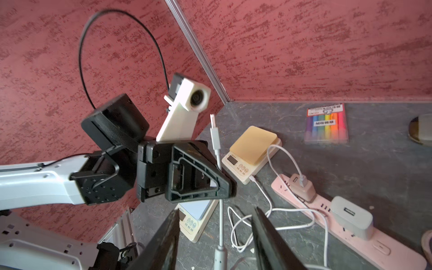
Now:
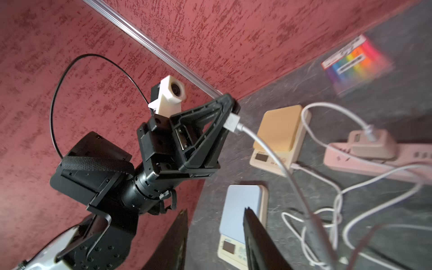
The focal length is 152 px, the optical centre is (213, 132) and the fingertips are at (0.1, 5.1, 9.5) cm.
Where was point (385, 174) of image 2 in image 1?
[301, 209]
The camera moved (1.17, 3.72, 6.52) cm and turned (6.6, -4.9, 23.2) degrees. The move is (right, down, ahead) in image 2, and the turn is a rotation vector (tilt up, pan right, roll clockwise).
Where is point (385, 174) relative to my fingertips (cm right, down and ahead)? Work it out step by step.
Same point in image 1: (301, 209)
Lens distortion: small, but non-square pixels can throw off triangulation
Depth: about 21.2 cm
Right of the camera: about 24.3 cm
Down from the camera: about 5.5 cm
From the fingertips = (right, down, depth) - fingertips = (24.3, 5.5, 21.2) - (0.1, 5.1, 9.5) = (24.2, 0.4, 11.7) cm
Between the fingers? no
